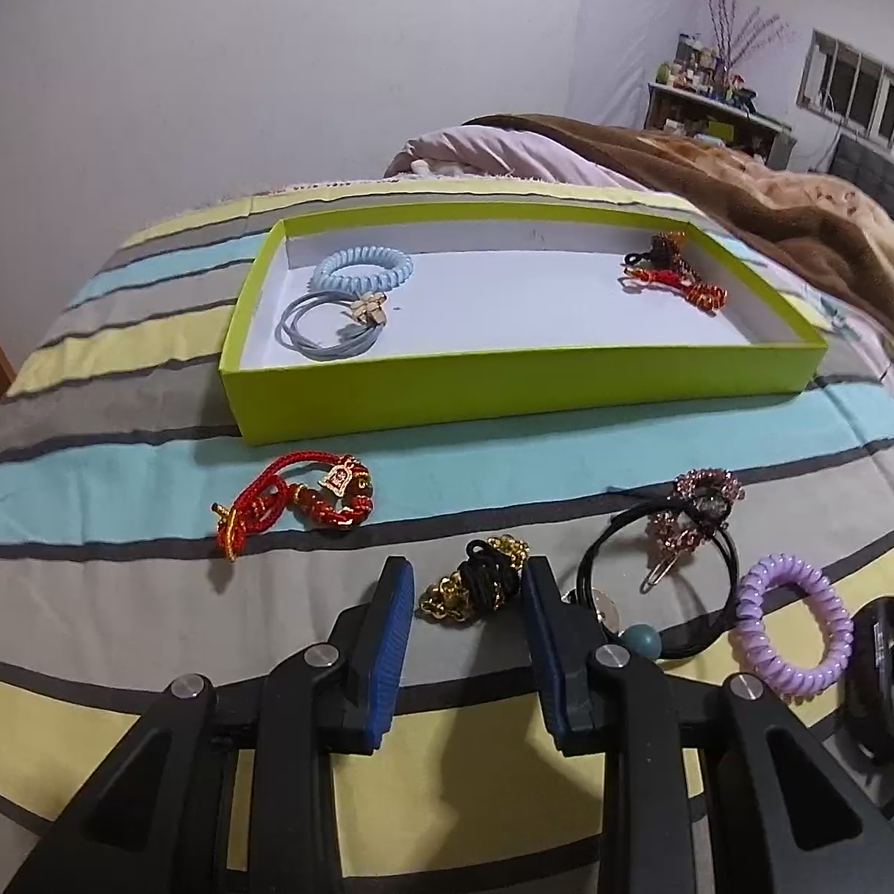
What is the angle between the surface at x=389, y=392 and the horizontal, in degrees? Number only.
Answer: 87
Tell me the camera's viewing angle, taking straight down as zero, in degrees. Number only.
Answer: 40
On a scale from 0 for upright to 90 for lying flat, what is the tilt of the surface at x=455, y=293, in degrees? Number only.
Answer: 89
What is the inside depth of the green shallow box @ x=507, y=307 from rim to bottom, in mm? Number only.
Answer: 33
